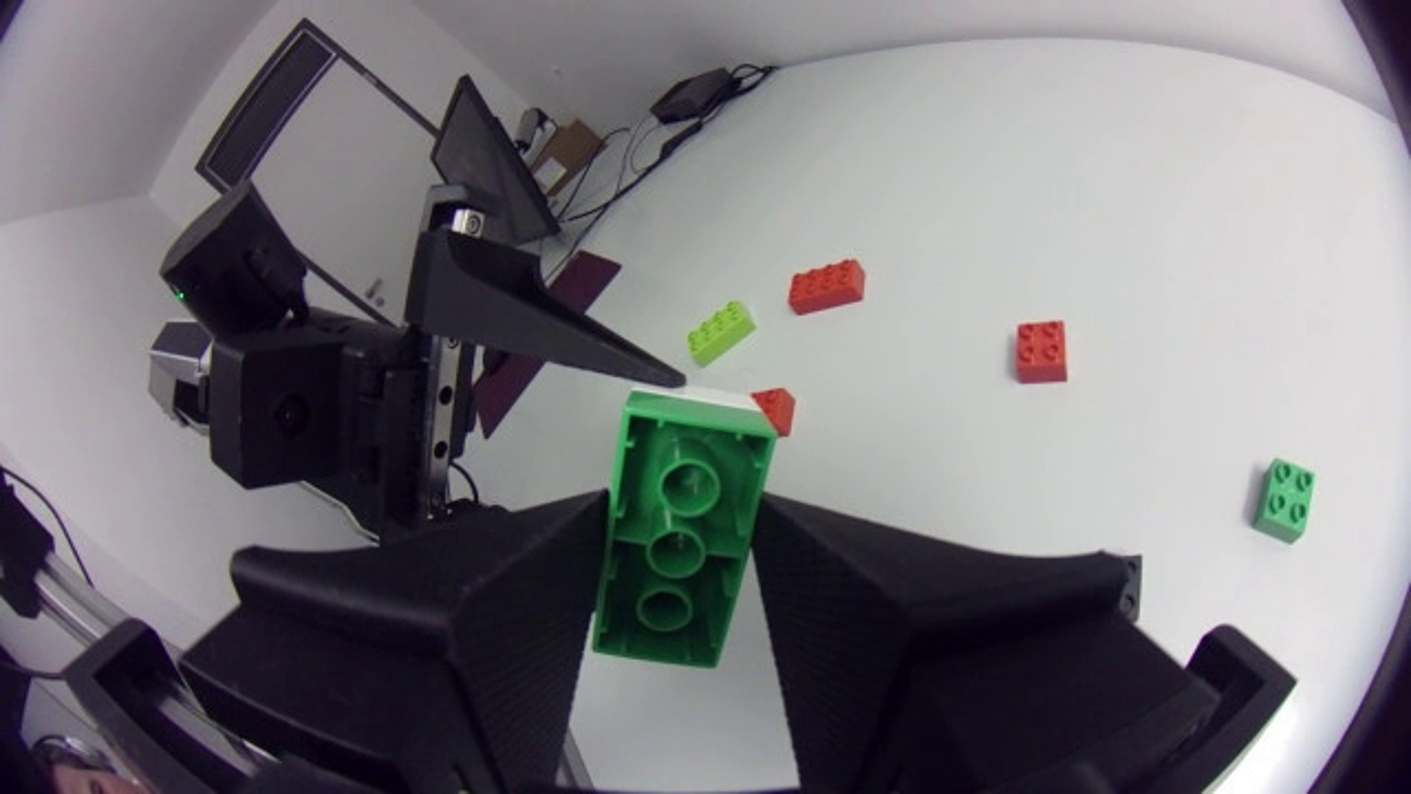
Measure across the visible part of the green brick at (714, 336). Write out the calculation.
Actual size ≈ 6.5 cm
Edge pixels: (690, 354), (747, 312)
Size in the image = sqrt((747 - 690)^2 + (354 - 312)^2) = 71 px
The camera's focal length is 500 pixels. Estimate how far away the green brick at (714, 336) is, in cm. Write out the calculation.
Depth = focal length * actual size / size in the image = 500 * 6.5 / 71 = 45.8 cm
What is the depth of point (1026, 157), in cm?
33.6
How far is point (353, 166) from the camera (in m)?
2.094
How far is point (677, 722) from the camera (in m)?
0.273
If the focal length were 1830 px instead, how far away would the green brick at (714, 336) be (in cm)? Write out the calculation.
Depth = focal length * actual size / size in the image = 1830 * 6.5 / 71 = 167.5 cm
